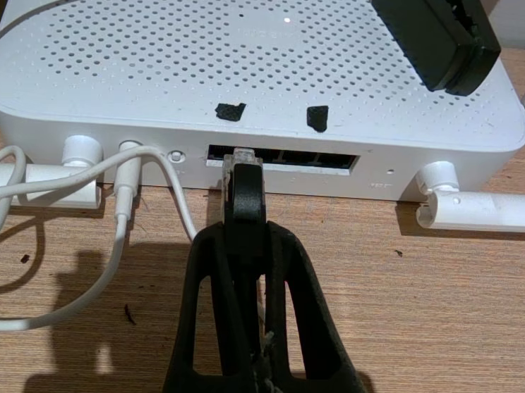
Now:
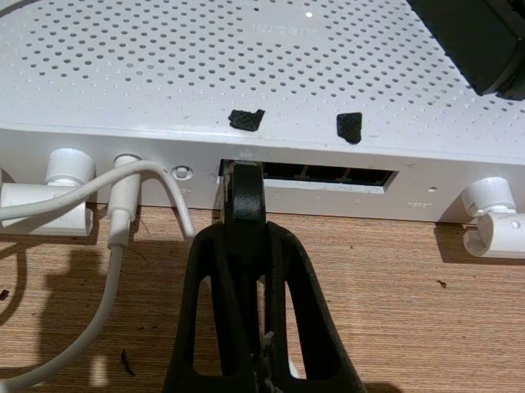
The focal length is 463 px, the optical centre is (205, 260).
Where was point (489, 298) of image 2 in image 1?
[438, 265]
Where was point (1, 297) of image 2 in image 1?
[22, 260]
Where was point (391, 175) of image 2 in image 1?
[355, 159]
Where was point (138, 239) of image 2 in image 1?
[139, 213]
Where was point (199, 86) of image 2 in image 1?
[191, 83]
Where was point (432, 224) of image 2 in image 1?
[394, 202]
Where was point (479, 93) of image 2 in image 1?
[430, 89]
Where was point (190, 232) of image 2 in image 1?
[184, 209]
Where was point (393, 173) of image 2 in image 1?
[356, 157]
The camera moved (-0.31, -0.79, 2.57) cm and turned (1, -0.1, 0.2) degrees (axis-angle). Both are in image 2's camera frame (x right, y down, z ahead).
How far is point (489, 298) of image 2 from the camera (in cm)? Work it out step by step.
Match in image 1: (438, 265)
Lens distortion: small
Without the rotation = (438, 265) rotated by (-1, 0.1, -0.2) degrees = (439, 272)
Shift in x = 439 - 489 = -50 px
Pixels from centre = 439 - 205 = 234 px
Depth = (focal length * move right - pixels from centre * move ahead) / shift = (463 * (-0.31) - 234 * 2.57) / (-50) = (-143.53 - 601.38) / (-50) = -744.91 / (-50) = 14.9 cm
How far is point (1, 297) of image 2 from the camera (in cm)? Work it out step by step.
Match in image 1: (22, 260)
Lens distortion: small
Without the rotation = (22, 260) rotated by (-1, 0.1, -0.2) degrees = (23, 269)
Shift in y = 269 - 297 = -28 px
Pixels from centre = 269 - 260 = 9 px
Depth = (focal length * move down - pixels from centre * move ahead) / shift = (463 * (-0.79) - 9 * 2.57) / (-28) = (-365.77 - 23.13) / (-28) = -388.9 / (-28) = 13.9 cm
